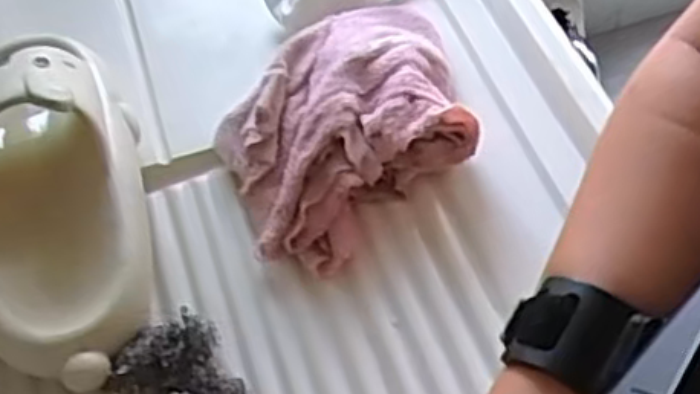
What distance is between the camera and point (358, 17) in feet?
1.832

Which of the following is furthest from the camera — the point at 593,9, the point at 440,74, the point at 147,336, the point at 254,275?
the point at 593,9

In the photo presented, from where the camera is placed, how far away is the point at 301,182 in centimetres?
49.1

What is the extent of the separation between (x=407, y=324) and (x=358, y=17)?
190 mm

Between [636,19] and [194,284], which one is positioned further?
[636,19]

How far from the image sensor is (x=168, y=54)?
578mm

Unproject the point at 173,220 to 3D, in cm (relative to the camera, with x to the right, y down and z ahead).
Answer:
(-9.8, 1.3, 52.6)

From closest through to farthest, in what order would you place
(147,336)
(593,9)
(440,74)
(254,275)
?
(147,336), (254,275), (440,74), (593,9)

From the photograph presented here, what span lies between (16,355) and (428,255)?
21.2 centimetres

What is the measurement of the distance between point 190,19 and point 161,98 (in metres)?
0.054

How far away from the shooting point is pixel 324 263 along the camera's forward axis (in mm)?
490

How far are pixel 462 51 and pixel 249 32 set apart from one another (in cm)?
13.2

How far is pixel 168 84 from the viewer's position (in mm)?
585

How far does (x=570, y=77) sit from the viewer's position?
0.538 m

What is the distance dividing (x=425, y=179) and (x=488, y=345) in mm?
97

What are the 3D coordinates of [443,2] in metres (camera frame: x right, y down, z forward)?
(0.059, -0.123, 0.586)

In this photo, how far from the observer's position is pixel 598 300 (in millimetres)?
328

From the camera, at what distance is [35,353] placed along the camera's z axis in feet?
1.449

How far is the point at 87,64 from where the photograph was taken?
526 mm

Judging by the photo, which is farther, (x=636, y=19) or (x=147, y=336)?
(x=636, y=19)

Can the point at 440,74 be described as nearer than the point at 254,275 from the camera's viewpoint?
No

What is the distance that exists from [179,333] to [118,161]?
10.6cm

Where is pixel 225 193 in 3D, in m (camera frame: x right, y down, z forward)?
(-0.069, -0.002, 0.523)
